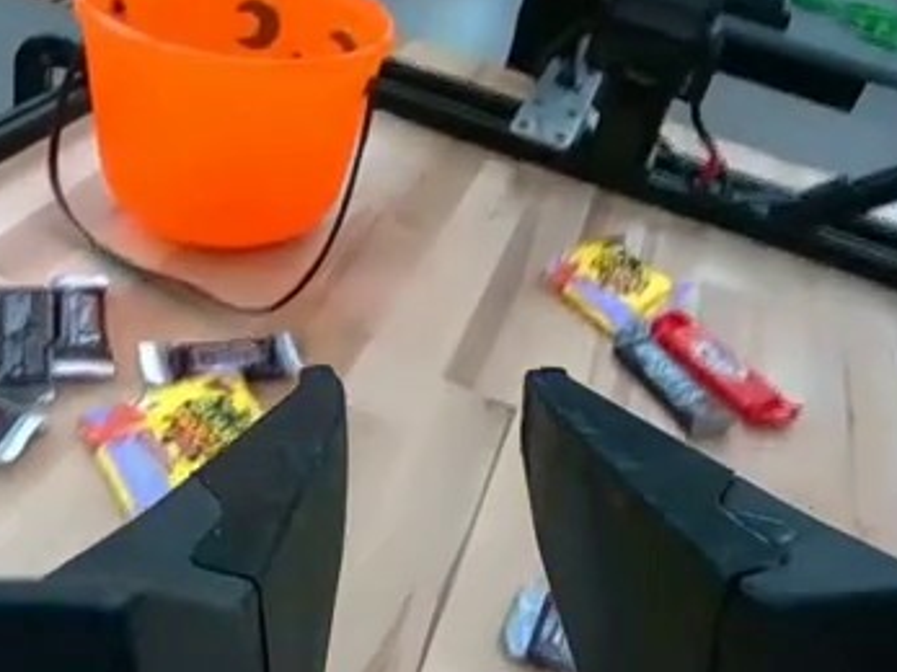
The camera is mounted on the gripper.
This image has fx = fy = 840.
- Which vertical line of a 3x3 composition grid lies closer to the red candy at pixel 735,383: left or right?
- Right.
- After turning this image 90 degrees to the right, is the red candy at pixel 735,383 in the bottom or top half?
- Bottom.
